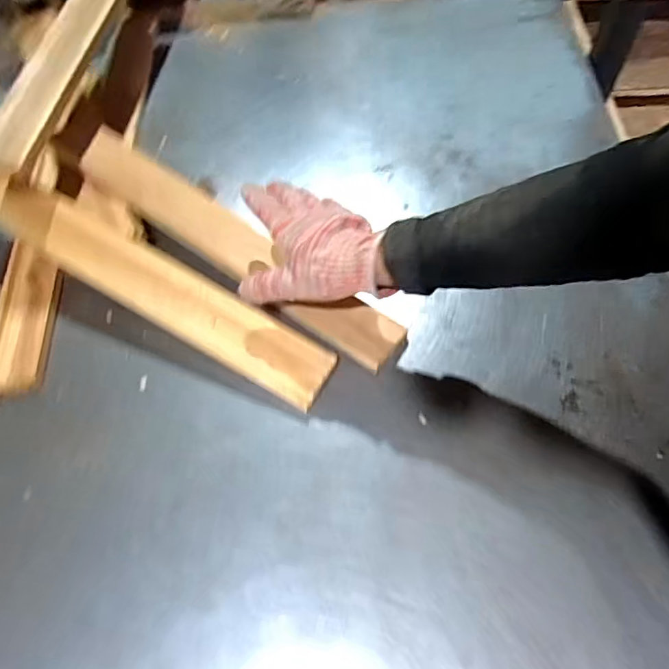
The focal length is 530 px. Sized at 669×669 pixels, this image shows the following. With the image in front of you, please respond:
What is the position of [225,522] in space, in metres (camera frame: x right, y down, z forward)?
(-0.096, 0.165, 0.463)

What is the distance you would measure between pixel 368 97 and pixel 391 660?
0.659 metres

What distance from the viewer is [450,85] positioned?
719mm

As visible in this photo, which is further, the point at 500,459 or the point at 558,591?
the point at 500,459

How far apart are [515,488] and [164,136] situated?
24.12 inches

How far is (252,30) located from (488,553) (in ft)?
2.648

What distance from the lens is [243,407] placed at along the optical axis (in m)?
0.516

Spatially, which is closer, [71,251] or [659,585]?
[659,585]

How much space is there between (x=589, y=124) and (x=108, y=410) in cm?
65.9

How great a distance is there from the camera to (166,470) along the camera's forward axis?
487mm

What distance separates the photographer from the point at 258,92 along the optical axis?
29.71 inches

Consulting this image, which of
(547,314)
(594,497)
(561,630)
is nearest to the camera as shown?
(561,630)

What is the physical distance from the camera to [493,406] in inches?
19.74

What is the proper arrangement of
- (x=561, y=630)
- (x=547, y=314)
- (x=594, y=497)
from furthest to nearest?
1. (x=547, y=314)
2. (x=594, y=497)
3. (x=561, y=630)

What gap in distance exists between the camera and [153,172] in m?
0.595

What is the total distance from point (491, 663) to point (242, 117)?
68.9cm

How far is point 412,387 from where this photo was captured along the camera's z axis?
0.511 meters

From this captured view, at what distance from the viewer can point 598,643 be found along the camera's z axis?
406 mm

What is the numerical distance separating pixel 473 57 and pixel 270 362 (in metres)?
0.546

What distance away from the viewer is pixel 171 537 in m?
0.457

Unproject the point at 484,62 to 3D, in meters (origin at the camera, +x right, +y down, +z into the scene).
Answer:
(0.210, -0.381, 0.739)

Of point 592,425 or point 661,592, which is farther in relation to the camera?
point 592,425

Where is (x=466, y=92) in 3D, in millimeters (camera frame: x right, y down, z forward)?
(178, -327, 713)
